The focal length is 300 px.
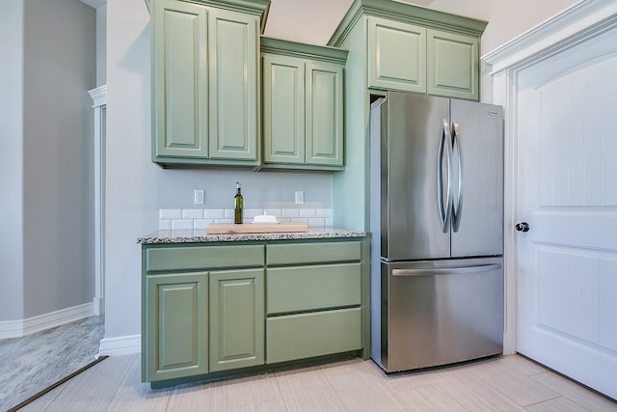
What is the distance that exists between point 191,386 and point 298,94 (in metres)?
2.18

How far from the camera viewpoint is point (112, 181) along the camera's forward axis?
229 centimetres

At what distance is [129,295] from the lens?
2322mm

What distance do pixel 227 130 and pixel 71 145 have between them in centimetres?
202

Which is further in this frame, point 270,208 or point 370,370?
point 270,208

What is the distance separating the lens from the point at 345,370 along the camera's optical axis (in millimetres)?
2043

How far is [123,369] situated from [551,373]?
2.90m

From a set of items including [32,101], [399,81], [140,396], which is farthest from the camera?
[32,101]

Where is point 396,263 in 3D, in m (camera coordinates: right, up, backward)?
(0.58, -0.38, -1.96)

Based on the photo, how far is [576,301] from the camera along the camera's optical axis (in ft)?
6.14

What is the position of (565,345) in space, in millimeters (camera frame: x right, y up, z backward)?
(1666, -907, -1934)

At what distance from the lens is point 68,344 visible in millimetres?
2441

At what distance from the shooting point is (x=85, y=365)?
2.11m

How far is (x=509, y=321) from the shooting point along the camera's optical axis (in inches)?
88.1

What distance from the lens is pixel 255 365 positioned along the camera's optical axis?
1.93 m

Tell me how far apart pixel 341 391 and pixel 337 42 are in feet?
8.79

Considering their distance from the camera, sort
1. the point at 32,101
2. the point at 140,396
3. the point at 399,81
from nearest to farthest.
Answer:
the point at 140,396, the point at 399,81, the point at 32,101

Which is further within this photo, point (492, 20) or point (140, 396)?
point (492, 20)

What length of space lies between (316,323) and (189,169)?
5.10 feet

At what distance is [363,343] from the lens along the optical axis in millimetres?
2156

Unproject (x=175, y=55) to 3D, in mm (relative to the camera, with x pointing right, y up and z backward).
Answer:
(-900, 1021, -2023)

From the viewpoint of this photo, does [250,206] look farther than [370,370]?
Yes

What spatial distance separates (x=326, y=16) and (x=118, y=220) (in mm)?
2637
